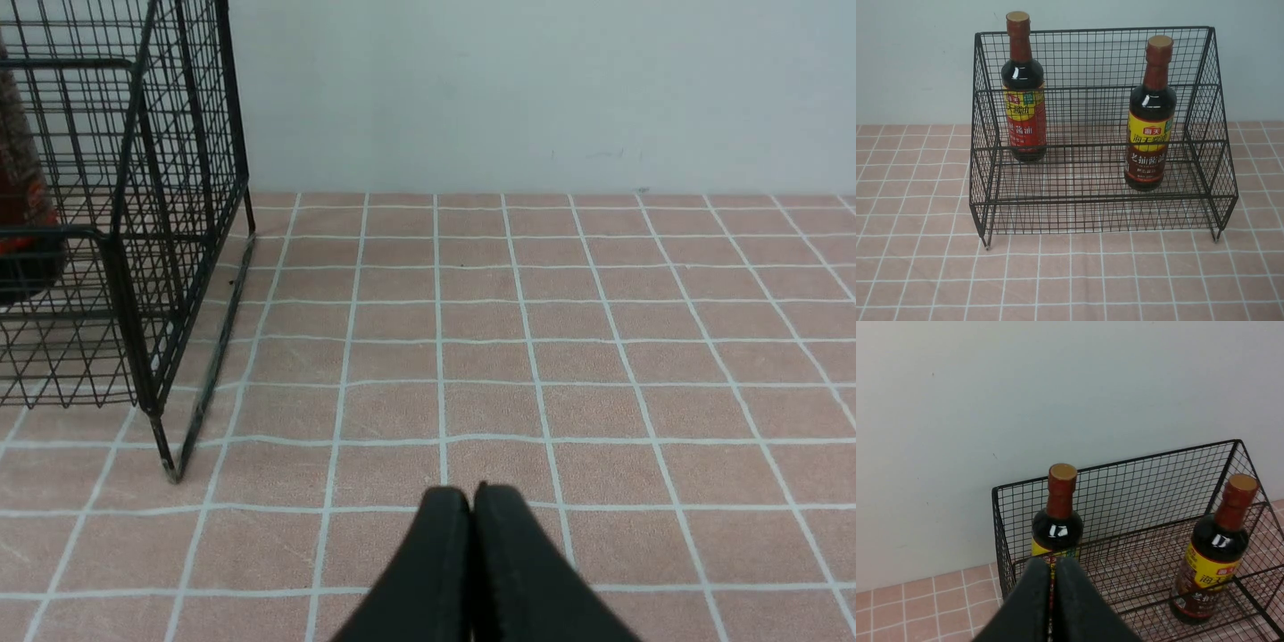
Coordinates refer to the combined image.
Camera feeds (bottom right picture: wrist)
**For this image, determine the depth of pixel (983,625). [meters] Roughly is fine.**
Depth: 0.60 meters.

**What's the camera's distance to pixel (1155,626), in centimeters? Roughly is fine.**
Roughly 61 centimeters.

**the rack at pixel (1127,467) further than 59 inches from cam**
no

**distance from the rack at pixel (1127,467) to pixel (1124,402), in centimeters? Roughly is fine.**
Roughly 12 centimeters in a straight line.

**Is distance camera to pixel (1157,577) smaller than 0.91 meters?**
yes

